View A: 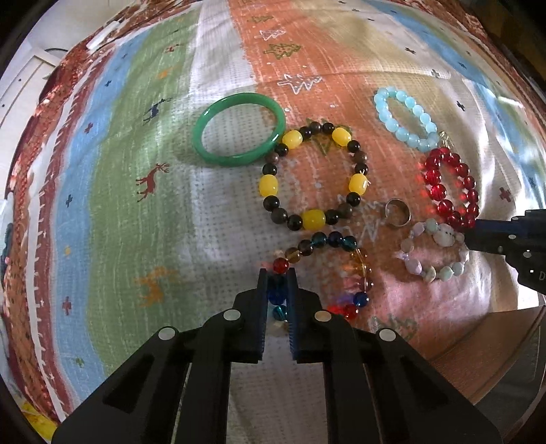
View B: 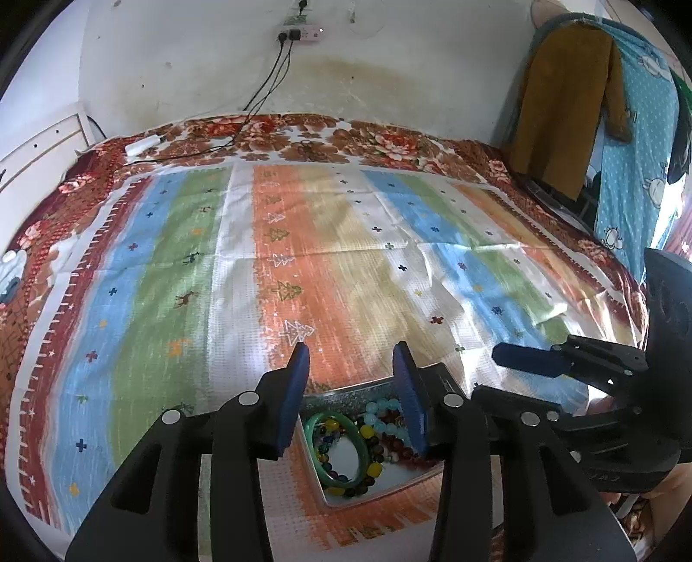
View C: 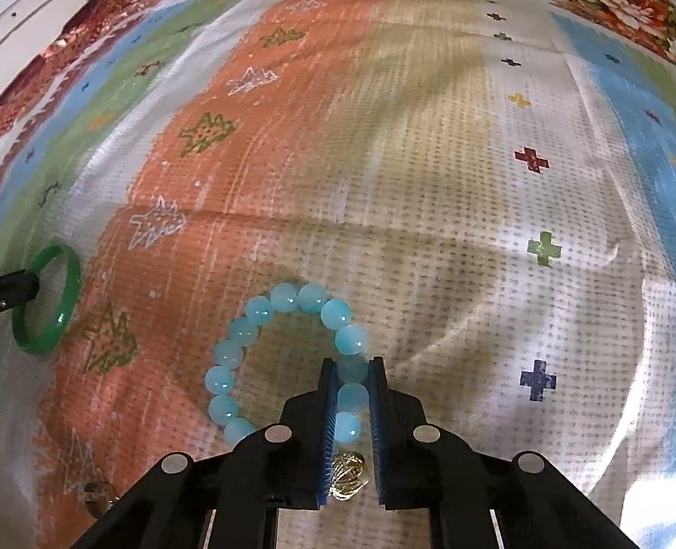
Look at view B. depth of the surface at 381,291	387 millimeters.
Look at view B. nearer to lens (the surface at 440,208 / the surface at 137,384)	The surface at 137,384.
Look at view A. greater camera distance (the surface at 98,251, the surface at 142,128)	The surface at 142,128.
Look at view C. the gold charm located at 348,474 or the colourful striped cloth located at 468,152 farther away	The colourful striped cloth.
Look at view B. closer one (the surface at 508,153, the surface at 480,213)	The surface at 480,213.
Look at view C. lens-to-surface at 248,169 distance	167 millimeters.
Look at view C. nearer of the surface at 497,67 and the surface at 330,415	The surface at 330,415.
